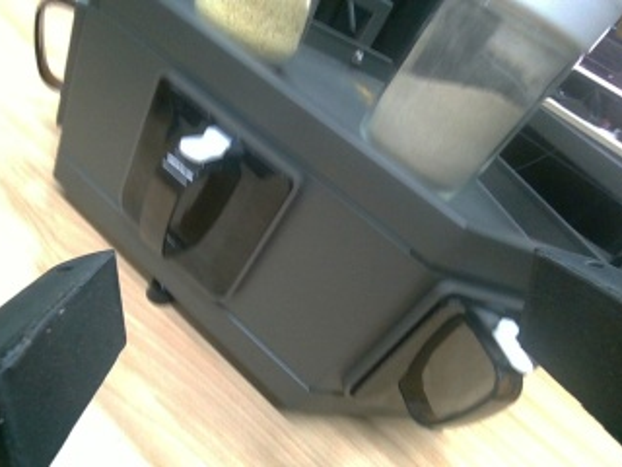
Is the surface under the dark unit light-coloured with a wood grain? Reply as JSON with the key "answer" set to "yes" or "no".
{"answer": "yes"}
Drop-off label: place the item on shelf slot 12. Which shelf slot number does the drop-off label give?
The label gives shelf slot 12.
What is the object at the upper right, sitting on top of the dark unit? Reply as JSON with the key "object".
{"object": "clear jar with a pale powdery filling"}
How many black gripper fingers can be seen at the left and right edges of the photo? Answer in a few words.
Two gripper fingers
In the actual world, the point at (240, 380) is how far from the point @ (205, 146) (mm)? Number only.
103
